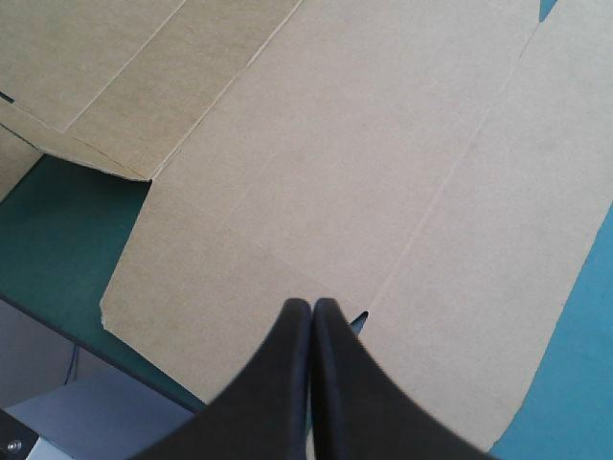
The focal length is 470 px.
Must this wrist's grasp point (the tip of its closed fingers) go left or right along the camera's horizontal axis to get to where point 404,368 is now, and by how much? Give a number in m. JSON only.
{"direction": "right", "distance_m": 0.059}

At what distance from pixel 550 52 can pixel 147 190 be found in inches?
12.96

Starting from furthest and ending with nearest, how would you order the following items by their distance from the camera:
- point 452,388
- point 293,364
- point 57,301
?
point 57,301 → point 452,388 → point 293,364

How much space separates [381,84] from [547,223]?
159 millimetres

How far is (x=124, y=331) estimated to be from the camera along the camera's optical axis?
31.4 centimetres

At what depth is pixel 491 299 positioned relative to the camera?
303 mm

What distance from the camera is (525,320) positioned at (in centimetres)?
29.7

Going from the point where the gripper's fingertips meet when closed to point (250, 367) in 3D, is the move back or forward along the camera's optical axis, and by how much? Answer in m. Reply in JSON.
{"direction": "back", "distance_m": 0.037}

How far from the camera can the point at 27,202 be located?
0.360 metres

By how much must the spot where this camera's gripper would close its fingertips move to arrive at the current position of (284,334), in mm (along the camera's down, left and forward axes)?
(-6, 6, -25)

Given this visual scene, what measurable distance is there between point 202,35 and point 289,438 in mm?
387

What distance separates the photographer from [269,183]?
1.137 feet

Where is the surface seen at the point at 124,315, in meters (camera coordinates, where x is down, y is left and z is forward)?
(0.072, 0.120, 0.318)

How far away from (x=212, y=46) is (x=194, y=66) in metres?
0.023

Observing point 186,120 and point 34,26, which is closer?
point 186,120

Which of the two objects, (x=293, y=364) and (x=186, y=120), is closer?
(x=293, y=364)

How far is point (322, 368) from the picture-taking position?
8.9 cm

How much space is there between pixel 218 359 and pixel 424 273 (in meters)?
0.144

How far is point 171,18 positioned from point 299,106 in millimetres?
142

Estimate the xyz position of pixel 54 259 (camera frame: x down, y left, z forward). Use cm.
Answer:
(3.6, 17.9, 34.0)

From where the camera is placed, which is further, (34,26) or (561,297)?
(34,26)

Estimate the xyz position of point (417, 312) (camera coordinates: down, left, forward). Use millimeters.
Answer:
(67, -71, 304)

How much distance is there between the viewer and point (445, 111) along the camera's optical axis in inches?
14.26

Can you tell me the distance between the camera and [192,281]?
0.323 metres

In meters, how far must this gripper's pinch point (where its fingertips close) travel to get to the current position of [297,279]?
0.196

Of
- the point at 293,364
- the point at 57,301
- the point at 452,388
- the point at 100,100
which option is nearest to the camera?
the point at 293,364

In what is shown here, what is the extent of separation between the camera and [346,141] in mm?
357
